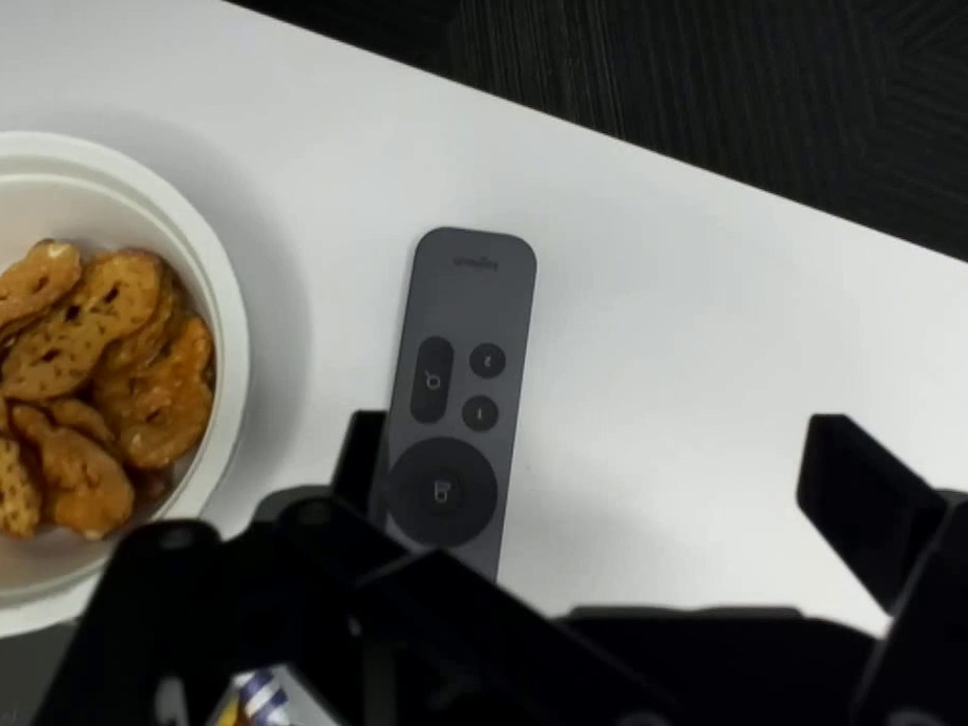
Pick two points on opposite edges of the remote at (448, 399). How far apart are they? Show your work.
Actual span ≈ 4.6 cm
Opposite edges: (391, 391), (517, 410)
Span in pixels = √((517 − 391)² + (410 − 391)²) = 127 px
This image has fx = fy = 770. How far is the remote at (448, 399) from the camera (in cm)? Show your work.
Depth = focal length × actual span ÷ span in pixels = 770 × 4.6 ÷ 127 = 27.9 cm
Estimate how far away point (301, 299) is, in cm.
29.1
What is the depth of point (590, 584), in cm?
27.1
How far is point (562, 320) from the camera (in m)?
0.288
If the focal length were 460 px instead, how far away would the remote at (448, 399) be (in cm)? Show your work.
Depth = focal length × actual span ÷ span in pixels = 460 × 4.6 ÷ 127 = 16.7 cm
